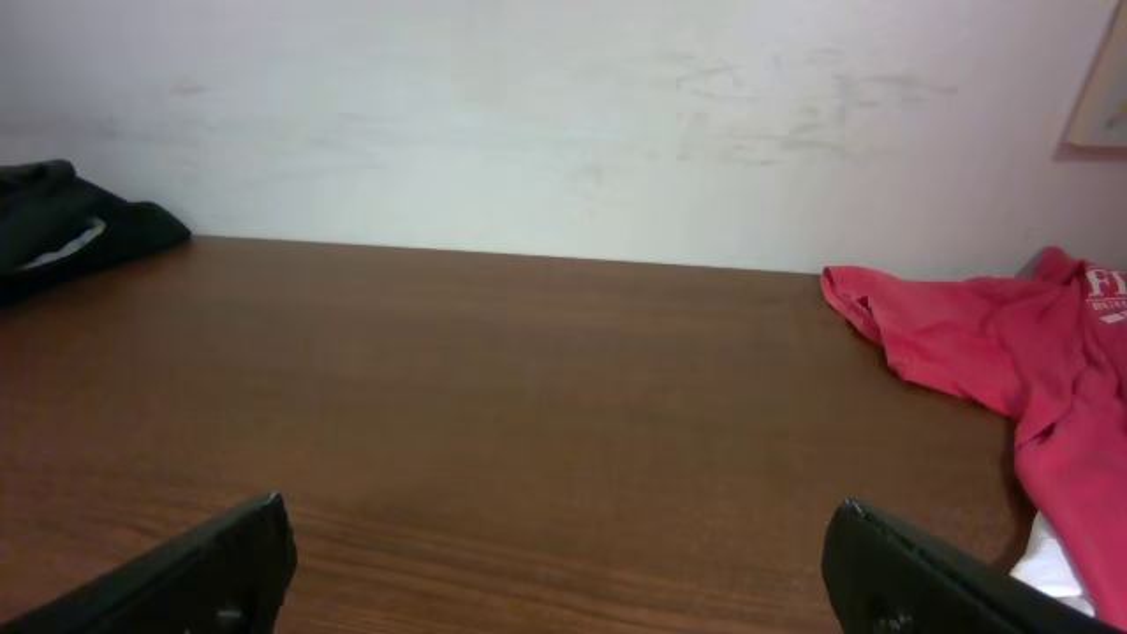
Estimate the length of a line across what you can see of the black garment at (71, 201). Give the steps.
True size: about 12.3 cm
Opposite edges: (57, 161), (96, 270)
Apparent size = sqrt((96 - 57)^2 + (270 - 161)^2) = 116 px
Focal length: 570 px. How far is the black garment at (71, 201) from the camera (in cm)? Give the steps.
Distance = focal length * true size / apparent size = 570 * 12.3 / 116 = 60.4 cm
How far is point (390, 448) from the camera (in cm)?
36.8
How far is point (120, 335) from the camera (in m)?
0.494
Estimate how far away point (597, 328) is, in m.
0.502
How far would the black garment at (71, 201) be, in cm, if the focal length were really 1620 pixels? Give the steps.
Distance = focal length * true size / apparent size = 1620 * 12.3 / 116 = 171.8 cm
